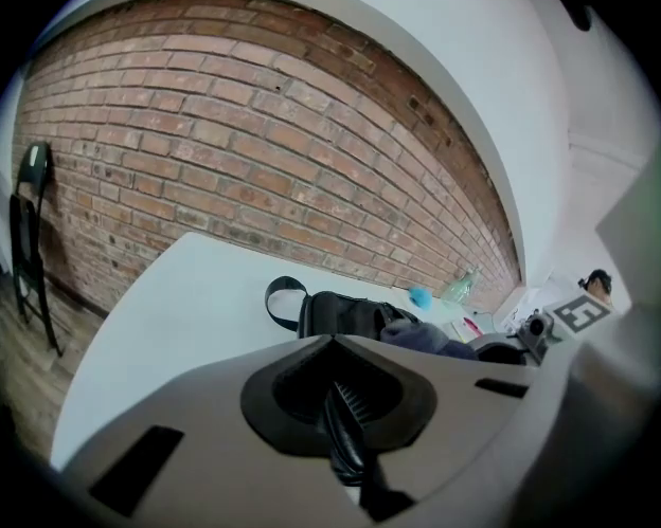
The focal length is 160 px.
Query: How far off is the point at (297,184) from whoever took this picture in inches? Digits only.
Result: 15.7
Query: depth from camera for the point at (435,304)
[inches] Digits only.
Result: 31.3
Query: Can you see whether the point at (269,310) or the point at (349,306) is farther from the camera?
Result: point at (269,310)
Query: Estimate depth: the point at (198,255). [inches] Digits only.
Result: 13.0
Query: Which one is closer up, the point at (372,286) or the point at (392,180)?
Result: point at (392,180)
